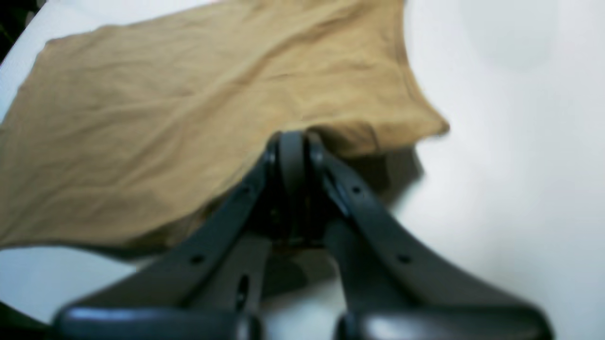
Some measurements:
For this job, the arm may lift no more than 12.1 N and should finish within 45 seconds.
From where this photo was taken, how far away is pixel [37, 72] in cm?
Around 45.5 centimetres
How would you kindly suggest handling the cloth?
Pinch it gently and lift slowly.
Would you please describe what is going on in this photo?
A dark gripper reaches in from the bottom of the view and appears to be pinching a piece of tan fabric. The fabric is spread over a smooth white surface, with a raised fold around the gripper. Darker areas show beyond the surface at the left corners.
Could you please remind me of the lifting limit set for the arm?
The arm may lift no more than 12.1 N.
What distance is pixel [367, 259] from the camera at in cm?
Around 6.5 centimetres
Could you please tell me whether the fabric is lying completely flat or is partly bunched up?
The fabric is partly bunched up and raised near the gripper, while the rest is spread out fairly flat.
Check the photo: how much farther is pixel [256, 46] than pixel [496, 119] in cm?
Around 11.7 centimetres
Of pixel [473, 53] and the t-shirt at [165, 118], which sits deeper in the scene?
The t-shirt at [165, 118]
